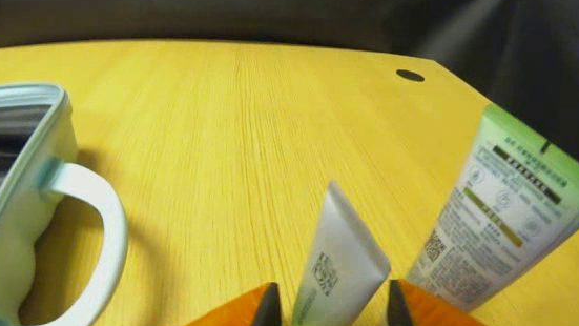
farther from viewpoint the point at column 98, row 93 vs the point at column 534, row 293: point at column 98, row 93
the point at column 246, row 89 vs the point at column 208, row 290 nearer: point at column 208, row 290
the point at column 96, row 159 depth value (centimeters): 26.8
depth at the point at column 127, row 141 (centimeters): 29.7
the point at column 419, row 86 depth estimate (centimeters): 50.5
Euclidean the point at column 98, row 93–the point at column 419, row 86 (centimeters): 47.9
